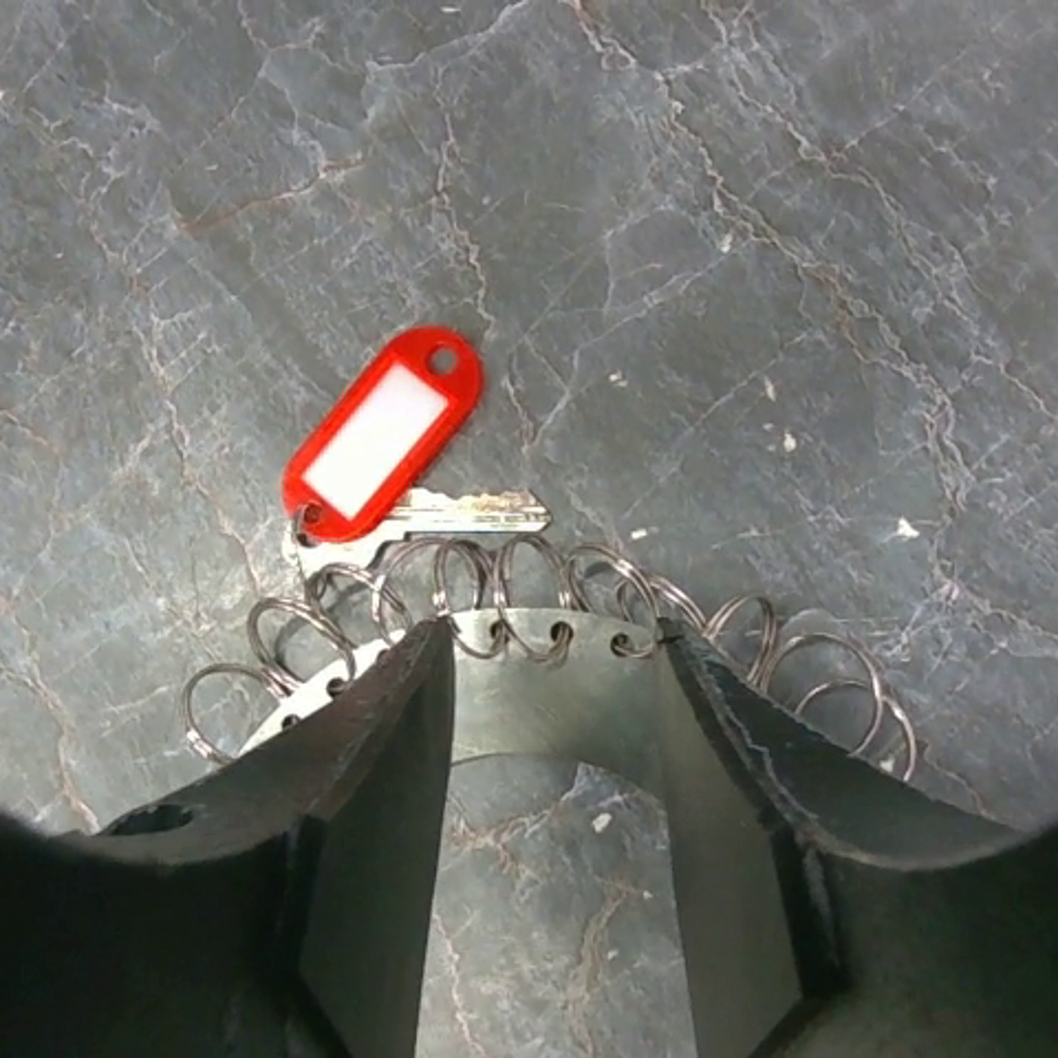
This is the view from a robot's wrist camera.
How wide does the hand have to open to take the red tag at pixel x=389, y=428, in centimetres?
2.2 centimetres
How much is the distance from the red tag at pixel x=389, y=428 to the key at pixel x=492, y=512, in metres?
0.026 metres
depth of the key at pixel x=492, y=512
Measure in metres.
0.184 metres
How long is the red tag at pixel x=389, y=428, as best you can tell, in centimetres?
4.8 centimetres
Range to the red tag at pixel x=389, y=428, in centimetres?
18.6 centimetres
